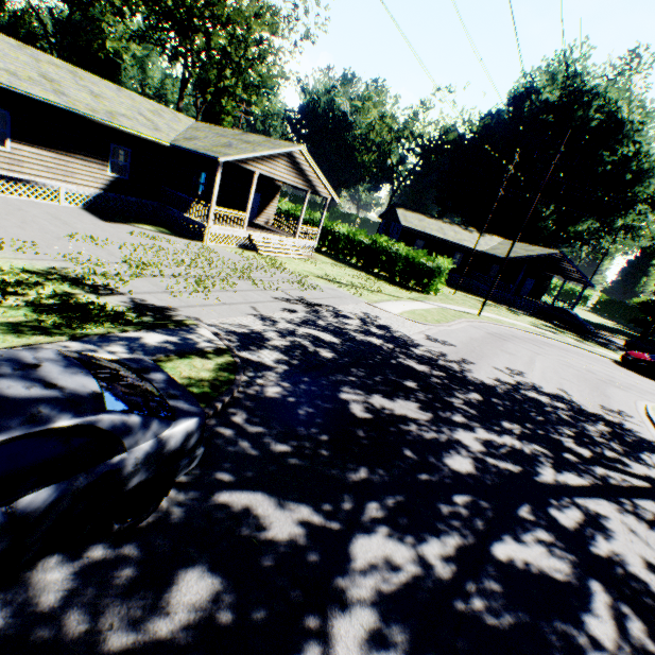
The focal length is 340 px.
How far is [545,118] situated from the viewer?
43.3 metres

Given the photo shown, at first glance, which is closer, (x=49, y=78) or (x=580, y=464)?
(x=580, y=464)

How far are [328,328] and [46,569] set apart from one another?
9.36m

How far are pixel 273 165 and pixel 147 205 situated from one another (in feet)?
26.3

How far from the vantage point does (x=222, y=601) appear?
3414 mm

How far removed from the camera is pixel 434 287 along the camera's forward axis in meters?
27.3

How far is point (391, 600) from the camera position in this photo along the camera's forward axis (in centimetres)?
394

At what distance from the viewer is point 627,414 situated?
1352cm

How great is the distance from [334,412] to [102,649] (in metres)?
4.91

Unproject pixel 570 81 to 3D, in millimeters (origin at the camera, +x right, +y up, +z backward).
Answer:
(29066, 29468, -41138)

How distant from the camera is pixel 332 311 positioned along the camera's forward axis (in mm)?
14155

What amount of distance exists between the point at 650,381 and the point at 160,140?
105ft

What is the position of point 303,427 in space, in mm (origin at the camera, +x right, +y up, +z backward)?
(-464, -1882, -6388)

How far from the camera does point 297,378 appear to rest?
317 inches

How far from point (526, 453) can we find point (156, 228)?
19.7m

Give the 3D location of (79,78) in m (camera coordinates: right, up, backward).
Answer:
(-13.32, 13.37, -18.12)

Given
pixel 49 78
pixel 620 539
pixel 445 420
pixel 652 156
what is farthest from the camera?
pixel 652 156

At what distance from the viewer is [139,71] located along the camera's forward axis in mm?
71121

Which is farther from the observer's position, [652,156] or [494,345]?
[652,156]

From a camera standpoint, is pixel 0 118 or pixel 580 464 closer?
pixel 580 464

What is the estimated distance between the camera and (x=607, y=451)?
380 inches

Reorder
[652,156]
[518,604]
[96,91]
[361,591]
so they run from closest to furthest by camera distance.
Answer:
[361,591] < [518,604] < [96,91] < [652,156]

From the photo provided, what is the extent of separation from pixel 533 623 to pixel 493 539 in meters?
1.12
